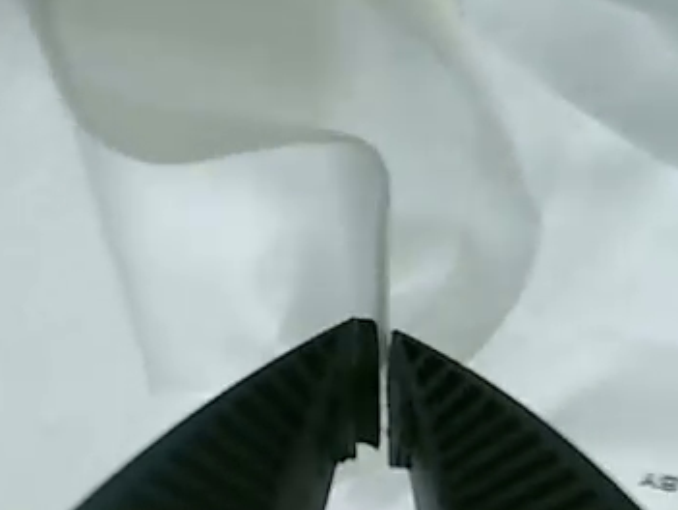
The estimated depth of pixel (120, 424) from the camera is 20 centimetres.
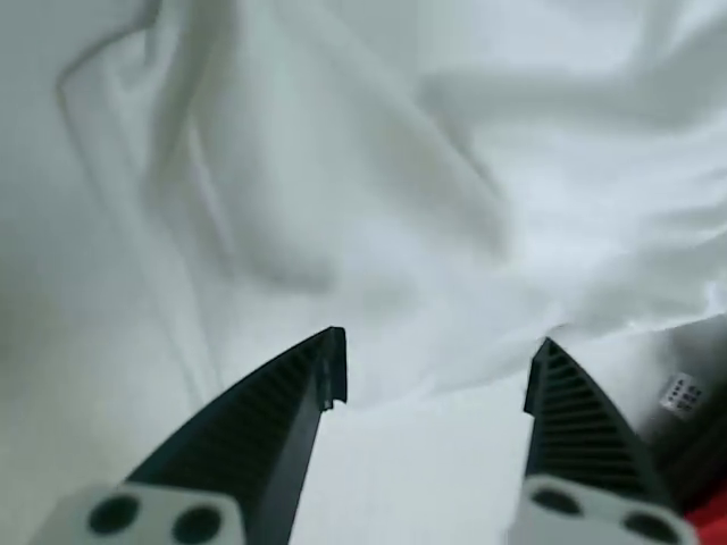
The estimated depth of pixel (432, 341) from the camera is 16 centimetres.
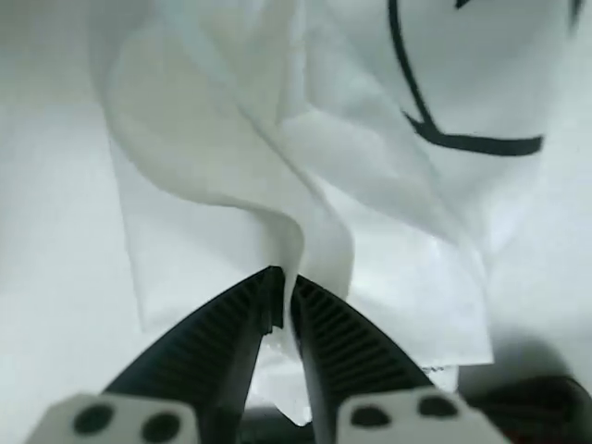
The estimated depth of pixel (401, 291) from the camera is 15 centimetres.
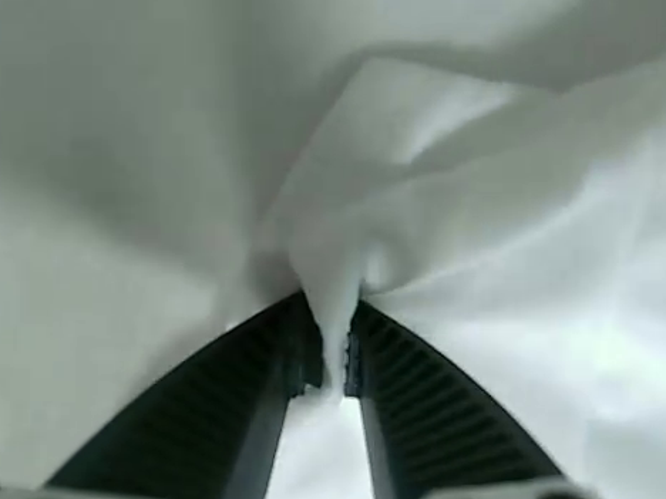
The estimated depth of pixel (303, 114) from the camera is 10 centimetres.
